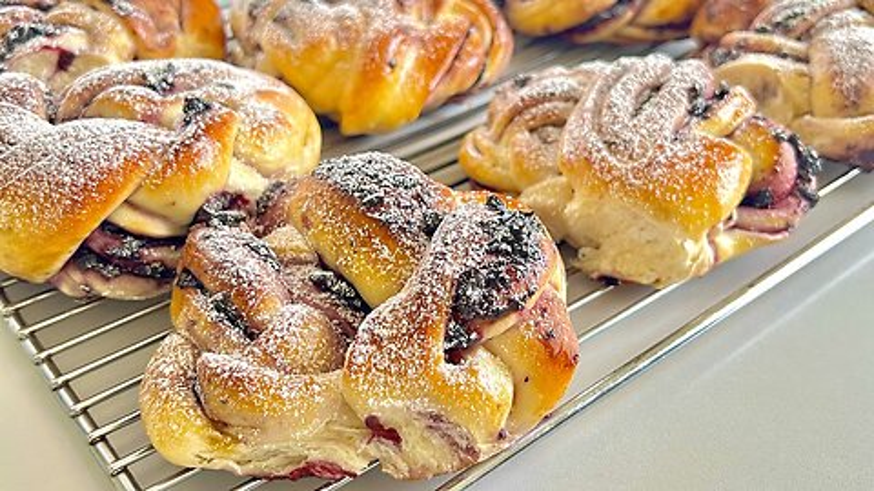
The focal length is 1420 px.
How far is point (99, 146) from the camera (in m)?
0.405
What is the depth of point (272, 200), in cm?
42.4
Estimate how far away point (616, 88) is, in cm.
44.3
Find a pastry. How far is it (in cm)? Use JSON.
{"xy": [359, 331], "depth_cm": 35.6}
